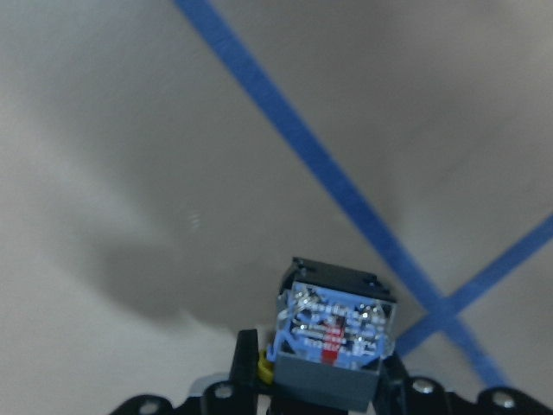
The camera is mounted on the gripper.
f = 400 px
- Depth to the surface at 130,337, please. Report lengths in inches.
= 7.0
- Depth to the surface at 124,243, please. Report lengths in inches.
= 6.6
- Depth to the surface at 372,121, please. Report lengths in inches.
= 6.6
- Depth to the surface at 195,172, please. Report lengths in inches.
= 6.5
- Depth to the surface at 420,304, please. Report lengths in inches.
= 7.4
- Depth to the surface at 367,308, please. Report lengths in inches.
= 5.3
